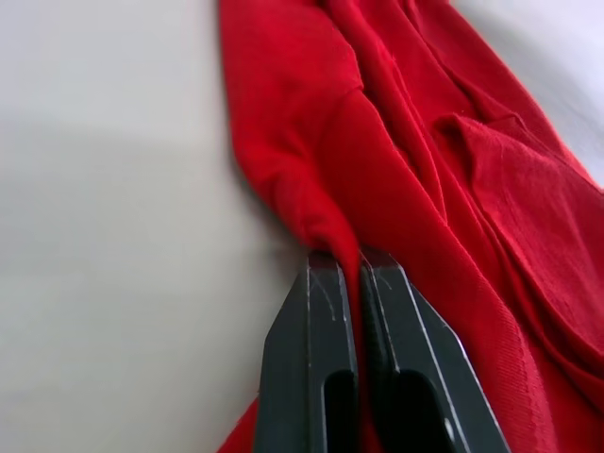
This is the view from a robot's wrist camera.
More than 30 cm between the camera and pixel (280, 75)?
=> no
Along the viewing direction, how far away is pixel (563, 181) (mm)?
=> 145 mm
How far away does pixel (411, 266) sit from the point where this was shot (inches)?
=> 3.7 in
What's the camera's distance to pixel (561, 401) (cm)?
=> 9.6 cm
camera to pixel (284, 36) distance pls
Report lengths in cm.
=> 14.7 cm
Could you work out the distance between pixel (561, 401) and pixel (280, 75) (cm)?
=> 12.9 cm
